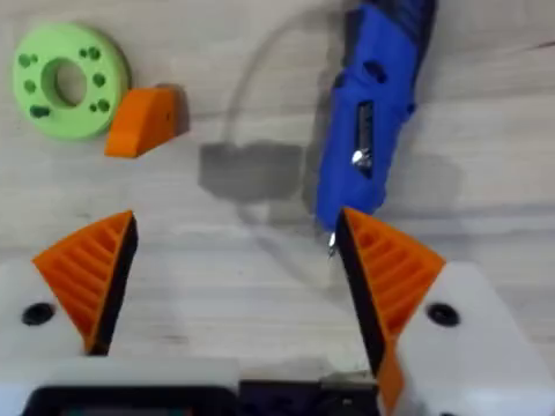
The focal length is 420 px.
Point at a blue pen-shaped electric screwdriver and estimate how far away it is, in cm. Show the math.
Position in the image: (394, 22)
Edge pixels: (331, 104), (406, 121)
Size in the image = √((406 - 331)² + (121 - 104)²) = 77 px
Actual size ≈ 5.0 cm
Depth = focal length · actual size / size in the image = 420 · 5.0 / 77 = 27.3 cm
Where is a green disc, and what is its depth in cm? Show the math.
Position in the image: (58, 44)
Edge pixels: (41, 130), (91, 31)
Size in the image = √((91 - 41)² + (130 - 31)²) = 111 px
Actual size ≈ 8.7 cm
Depth = focal length · actual size / size in the image = 420 · 8.7 / 111 = 32.9 cm
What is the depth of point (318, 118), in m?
0.317
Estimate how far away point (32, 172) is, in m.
0.369
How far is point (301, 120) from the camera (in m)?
0.320
